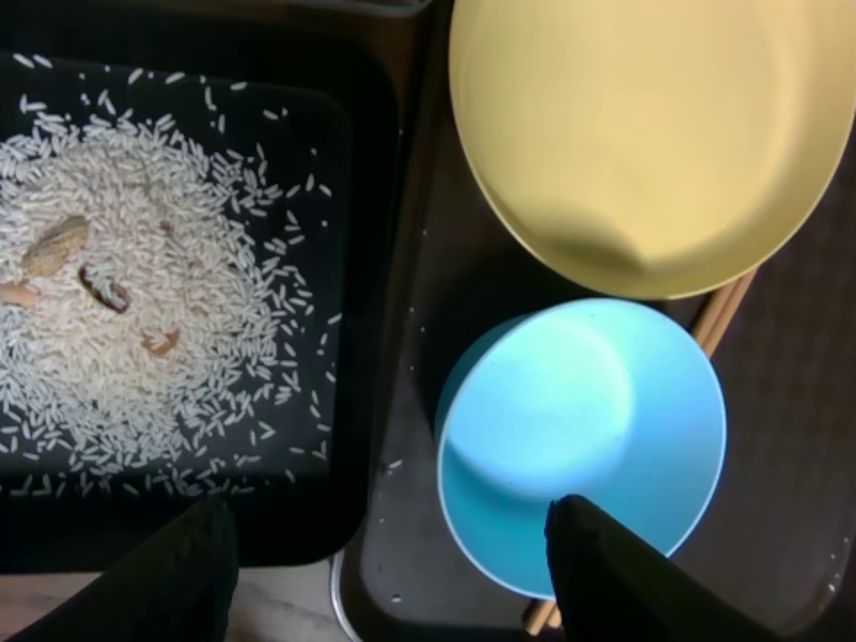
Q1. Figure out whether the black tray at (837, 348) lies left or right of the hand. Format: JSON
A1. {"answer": "right"}

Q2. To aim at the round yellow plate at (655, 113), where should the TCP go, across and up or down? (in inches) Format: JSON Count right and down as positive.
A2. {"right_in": 4.6, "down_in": -1.7}

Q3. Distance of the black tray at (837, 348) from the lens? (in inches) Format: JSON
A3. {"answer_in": 11.6}

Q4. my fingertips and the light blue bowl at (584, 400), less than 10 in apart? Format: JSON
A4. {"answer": true}

